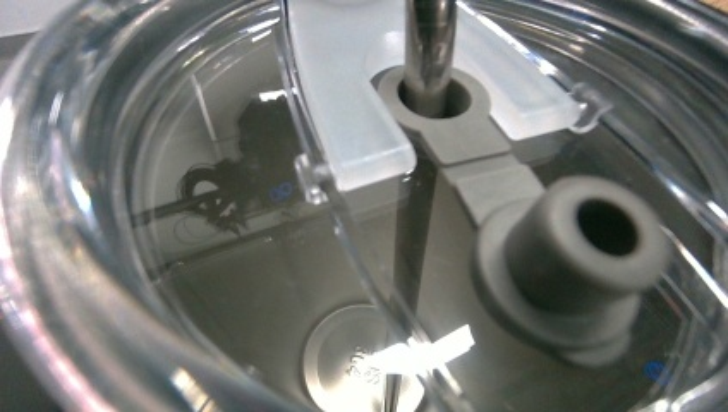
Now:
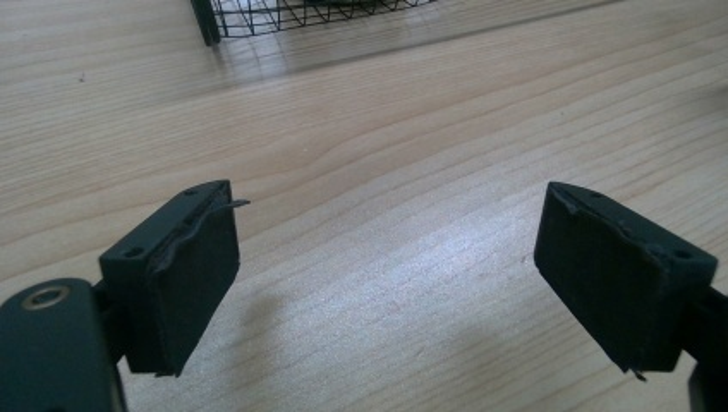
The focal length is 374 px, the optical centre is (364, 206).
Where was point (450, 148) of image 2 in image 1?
out of view
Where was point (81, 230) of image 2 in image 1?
out of view
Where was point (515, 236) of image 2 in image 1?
out of view
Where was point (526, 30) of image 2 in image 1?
out of view
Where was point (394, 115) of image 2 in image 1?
out of view
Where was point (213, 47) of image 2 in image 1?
out of view
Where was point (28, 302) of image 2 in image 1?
on the gripper
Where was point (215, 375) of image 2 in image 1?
out of view
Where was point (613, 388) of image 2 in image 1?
out of view
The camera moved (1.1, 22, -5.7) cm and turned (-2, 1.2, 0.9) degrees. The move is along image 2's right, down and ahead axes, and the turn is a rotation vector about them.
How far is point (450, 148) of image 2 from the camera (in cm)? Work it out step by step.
In image 1: out of view, so can't triangulate
Estimated depth ≈ 16.0 cm
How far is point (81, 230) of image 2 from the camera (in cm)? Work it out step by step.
In image 1: out of view, so can't triangulate
Estimated depth ≈ 12.9 cm
